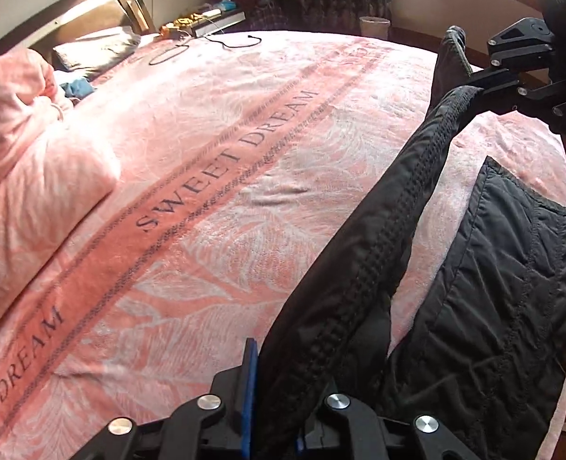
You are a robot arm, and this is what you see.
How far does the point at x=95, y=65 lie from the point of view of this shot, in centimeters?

roughly 96.9 cm

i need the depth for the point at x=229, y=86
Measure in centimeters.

roughly 59.9 cm

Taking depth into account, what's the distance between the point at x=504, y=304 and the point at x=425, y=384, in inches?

roughly 4.7 in

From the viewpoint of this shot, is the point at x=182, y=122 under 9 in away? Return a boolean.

false

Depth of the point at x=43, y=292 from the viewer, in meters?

roughly 0.327 m

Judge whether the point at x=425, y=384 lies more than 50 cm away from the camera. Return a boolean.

false

